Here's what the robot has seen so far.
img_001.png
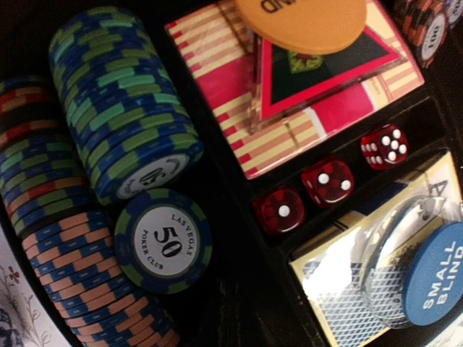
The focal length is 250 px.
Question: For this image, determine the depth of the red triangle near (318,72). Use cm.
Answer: 7.0 cm

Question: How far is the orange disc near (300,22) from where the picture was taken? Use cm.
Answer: 6.5 cm

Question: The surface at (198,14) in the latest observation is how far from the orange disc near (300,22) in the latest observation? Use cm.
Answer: 3.8 cm

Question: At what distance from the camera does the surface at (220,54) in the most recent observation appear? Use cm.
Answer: 7.9 cm

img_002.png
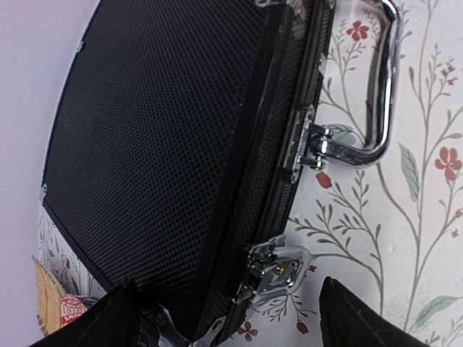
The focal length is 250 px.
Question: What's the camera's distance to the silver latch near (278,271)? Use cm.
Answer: 9.4 cm

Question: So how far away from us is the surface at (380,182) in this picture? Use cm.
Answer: 10.4 cm

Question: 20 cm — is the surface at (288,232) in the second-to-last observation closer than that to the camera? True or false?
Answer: true

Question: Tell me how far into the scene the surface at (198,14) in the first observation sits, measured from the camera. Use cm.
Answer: 7.8 cm

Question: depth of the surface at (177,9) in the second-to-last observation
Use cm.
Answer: 7.7 cm

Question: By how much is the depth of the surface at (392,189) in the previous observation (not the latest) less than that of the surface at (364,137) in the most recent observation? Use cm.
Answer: 2.5 cm

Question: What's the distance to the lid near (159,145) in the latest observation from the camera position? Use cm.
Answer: 9.6 cm

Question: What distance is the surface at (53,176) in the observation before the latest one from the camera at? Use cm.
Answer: 6.7 cm

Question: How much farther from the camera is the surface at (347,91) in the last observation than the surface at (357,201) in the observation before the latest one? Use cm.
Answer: 2.7 cm

